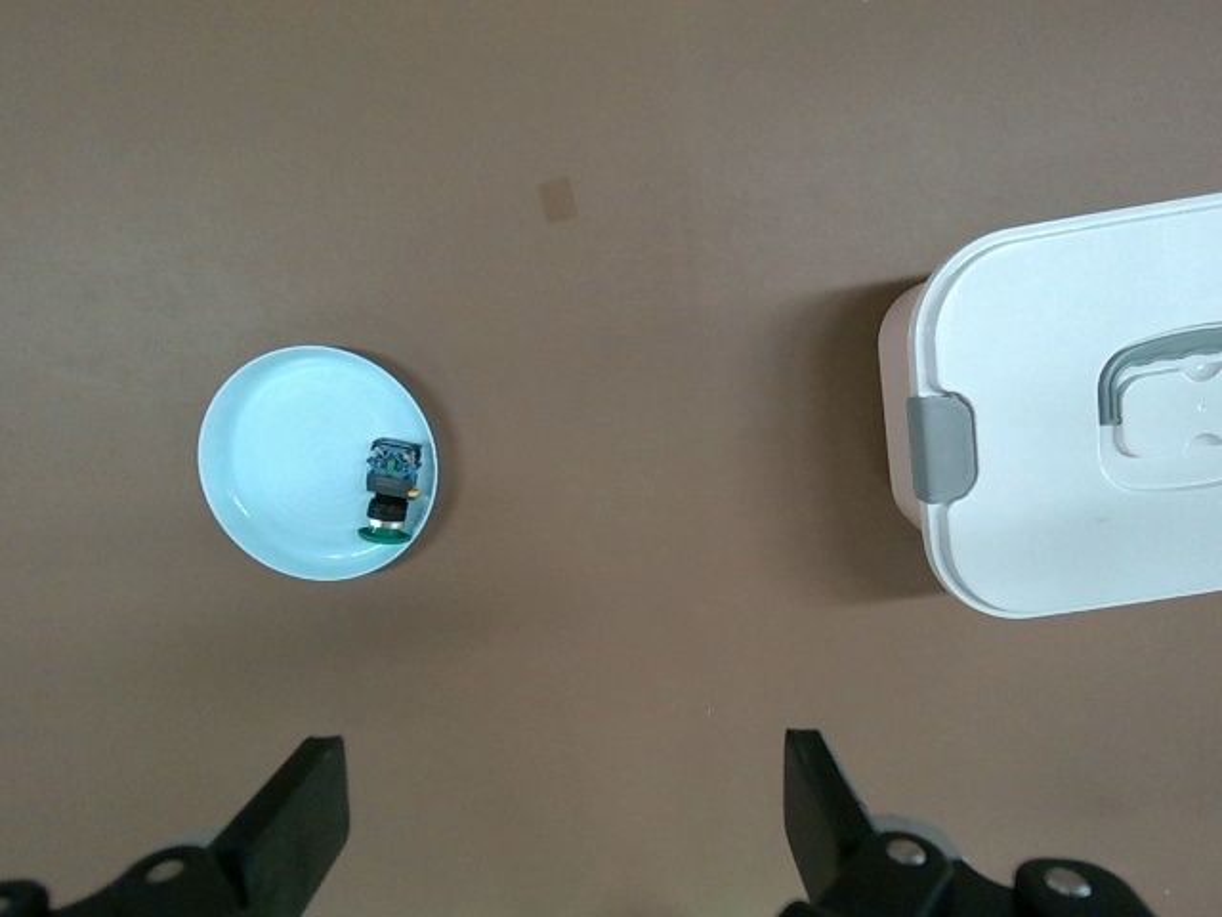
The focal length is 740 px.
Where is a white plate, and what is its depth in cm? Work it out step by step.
Location: (291, 428)
Opposite edges: (199, 463), (436, 463)
Size in the image = 436 - 199 = 237 px
Real size ≈ 18.4 cm
Distance = focal length × real size / size in the image = 740 × 18.4 / 237 = 57.5 cm
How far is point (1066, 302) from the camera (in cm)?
42.4
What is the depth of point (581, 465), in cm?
59.4
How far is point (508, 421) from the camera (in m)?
0.59
